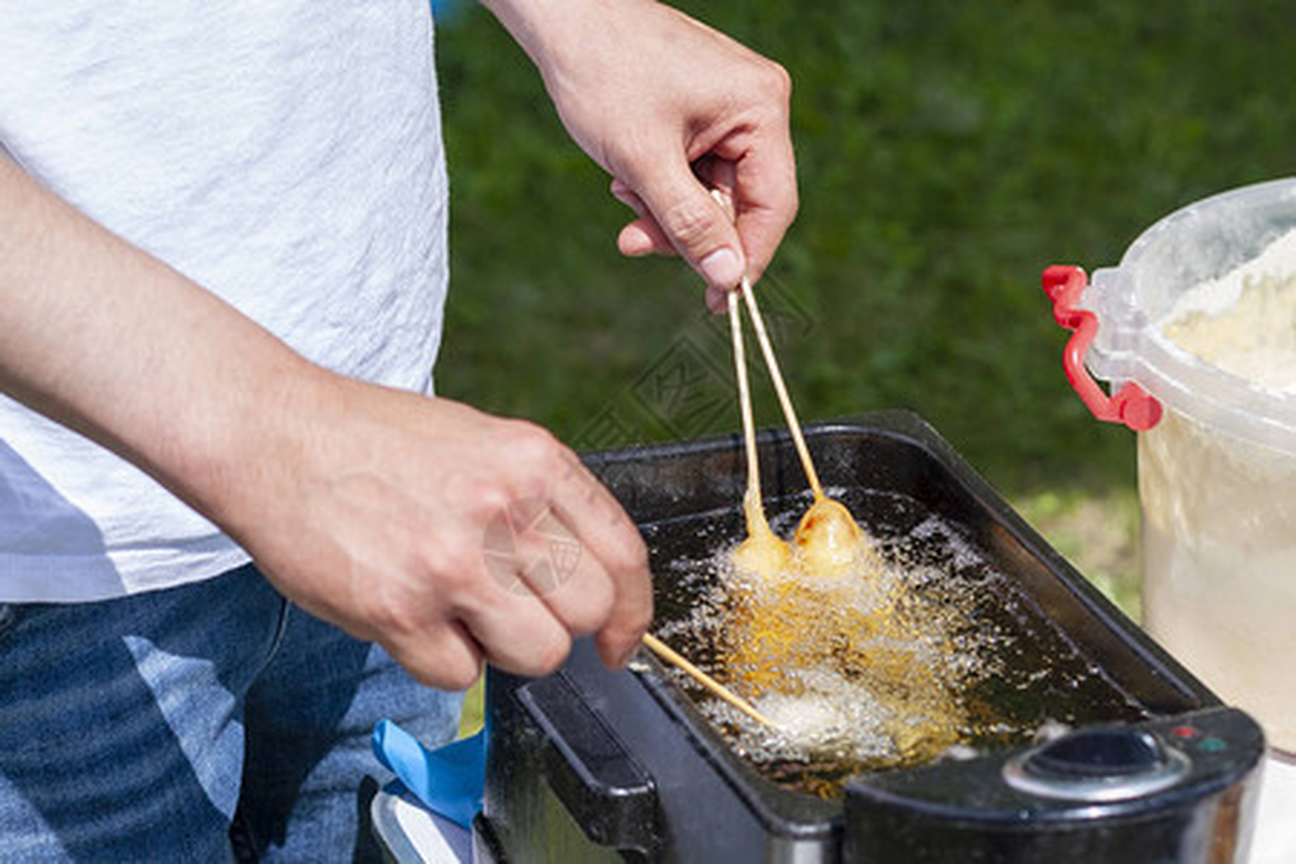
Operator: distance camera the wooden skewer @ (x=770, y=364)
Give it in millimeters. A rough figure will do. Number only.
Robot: 1162
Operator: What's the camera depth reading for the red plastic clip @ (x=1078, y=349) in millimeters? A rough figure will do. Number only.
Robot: 1138
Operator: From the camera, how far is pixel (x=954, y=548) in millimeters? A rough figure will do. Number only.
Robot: 1109
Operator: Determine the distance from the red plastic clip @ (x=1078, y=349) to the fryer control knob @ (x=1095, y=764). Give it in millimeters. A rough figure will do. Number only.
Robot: 293
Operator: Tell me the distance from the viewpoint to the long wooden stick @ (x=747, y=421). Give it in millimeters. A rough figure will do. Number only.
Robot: 1124
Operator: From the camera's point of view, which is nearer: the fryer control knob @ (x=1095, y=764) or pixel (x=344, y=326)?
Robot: fryer control knob @ (x=1095, y=764)
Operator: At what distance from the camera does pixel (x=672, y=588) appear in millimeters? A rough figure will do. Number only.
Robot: 1096
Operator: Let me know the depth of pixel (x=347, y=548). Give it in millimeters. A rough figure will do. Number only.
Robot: 894
